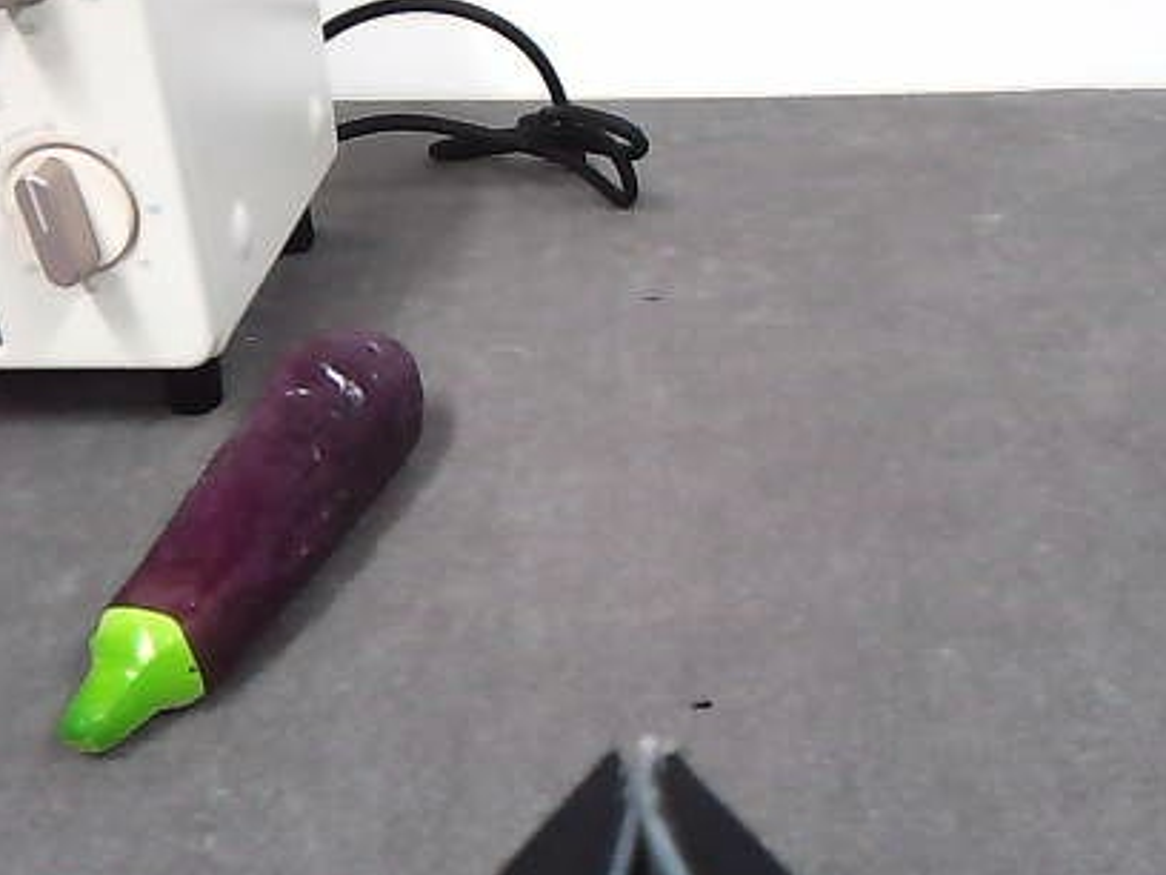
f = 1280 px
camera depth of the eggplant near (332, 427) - 358 millimeters
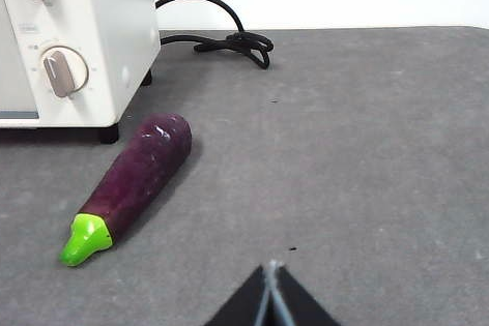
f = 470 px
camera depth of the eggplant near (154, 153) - 353 millimeters
